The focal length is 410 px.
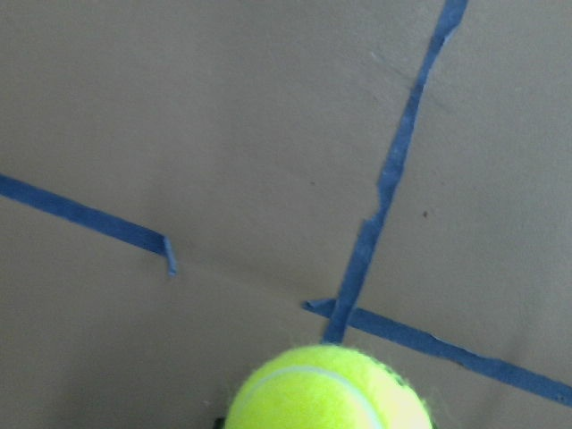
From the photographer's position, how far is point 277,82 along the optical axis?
0.198 metres

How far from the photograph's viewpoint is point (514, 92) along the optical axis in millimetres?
197

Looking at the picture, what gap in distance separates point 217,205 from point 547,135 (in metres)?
0.162

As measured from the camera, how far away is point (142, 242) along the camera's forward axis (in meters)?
0.201

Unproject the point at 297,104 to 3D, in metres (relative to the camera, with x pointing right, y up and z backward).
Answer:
(0.005, 0.052, -0.198)

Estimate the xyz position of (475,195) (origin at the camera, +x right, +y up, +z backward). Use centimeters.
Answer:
(9.0, 0.9, -19.8)

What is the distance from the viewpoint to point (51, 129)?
201 mm

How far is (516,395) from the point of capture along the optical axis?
200 mm

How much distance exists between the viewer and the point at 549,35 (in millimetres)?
195

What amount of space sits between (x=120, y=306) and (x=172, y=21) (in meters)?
0.140

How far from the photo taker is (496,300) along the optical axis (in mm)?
199

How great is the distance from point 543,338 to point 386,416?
10.6cm

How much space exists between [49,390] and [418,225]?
0.653ft

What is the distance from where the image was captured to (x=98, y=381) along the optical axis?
204mm

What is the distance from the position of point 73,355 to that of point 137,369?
0.032 metres

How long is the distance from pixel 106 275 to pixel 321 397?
121 mm

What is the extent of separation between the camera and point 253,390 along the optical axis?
0.505 feet

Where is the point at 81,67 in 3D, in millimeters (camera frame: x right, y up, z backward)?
(-99, 70, -199)
